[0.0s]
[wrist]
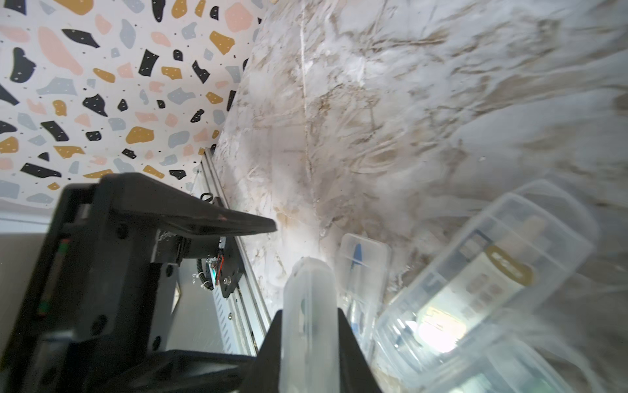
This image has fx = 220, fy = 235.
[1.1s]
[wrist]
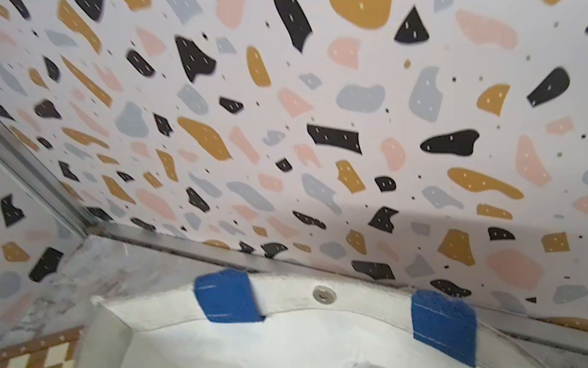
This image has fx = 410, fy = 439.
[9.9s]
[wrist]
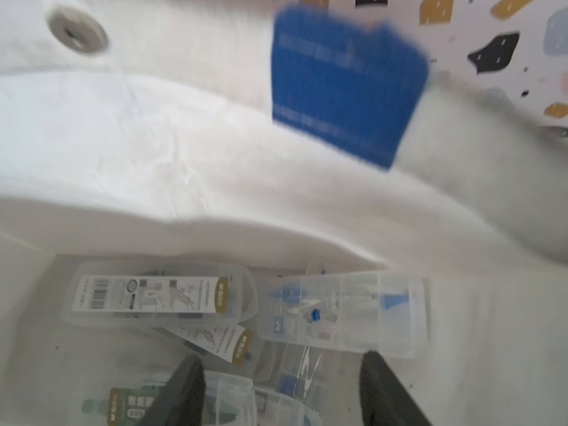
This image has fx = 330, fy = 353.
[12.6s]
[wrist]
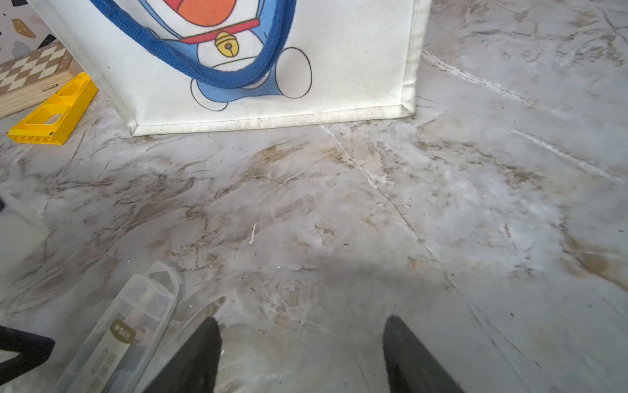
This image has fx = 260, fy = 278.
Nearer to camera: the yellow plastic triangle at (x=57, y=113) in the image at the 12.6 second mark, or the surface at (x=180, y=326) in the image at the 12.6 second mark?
The surface at (x=180, y=326) in the image at the 12.6 second mark.
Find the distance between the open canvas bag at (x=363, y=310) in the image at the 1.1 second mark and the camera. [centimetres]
24.0 centimetres.
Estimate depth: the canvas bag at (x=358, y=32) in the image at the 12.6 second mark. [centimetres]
19.1 centimetres.
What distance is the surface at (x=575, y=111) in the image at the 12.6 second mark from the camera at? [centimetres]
21.1 centimetres.
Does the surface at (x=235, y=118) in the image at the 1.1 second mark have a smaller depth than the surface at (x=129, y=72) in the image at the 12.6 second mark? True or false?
False.
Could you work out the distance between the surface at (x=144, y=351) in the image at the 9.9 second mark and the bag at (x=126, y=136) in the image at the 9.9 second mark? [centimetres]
19.6 centimetres.
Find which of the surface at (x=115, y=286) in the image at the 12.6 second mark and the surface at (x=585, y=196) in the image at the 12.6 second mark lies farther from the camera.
The surface at (x=115, y=286) in the image at the 12.6 second mark.
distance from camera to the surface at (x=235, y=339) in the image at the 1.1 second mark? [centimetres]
28.8 centimetres.
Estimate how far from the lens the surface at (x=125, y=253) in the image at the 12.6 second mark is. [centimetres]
22.0 centimetres.
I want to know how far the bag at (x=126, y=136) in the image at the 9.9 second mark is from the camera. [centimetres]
13.4 centimetres.
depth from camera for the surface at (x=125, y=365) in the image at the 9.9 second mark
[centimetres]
26.9 centimetres.
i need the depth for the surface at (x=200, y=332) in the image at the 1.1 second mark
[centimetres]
28.9 centimetres.
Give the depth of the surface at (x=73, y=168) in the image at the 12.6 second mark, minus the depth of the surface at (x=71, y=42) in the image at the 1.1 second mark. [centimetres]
-18.1 centimetres.
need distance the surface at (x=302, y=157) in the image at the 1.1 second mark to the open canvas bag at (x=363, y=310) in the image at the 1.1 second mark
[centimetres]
21.1 centimetres.
